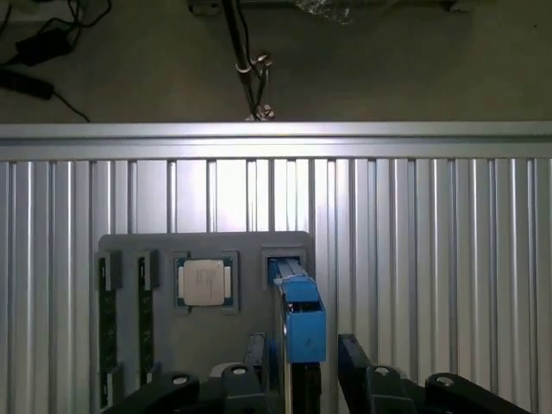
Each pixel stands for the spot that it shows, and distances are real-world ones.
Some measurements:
**Question:** Any idea how far the spot at pixel (84, 340) is from the spot at pixel (281, 272)? Round it. Don't use digits.
**Answer:** twenty-three centimetres

**Question:** Quick one: depth of the spot at pixel (84, 340)? Round it. Don't use digits.
**Answer:** thirty-three centimetres

**Question:** Need depth of the spot at pixel (281, 272) from the camera. Round it. Don't use digits.
**Answer:** twenty-three centimetres

**Question:** How far is the spot at pixel (517, 70) located from the spot at pixel (43, 32)? Round it. Don't use digits.
**Answer:** one hundred sixty-five centimetres

**Question:** Depth to the spot at pixel (15, 59), please. Round it. Don't use digits.
**Answer:** one hundred sixteen centimetres

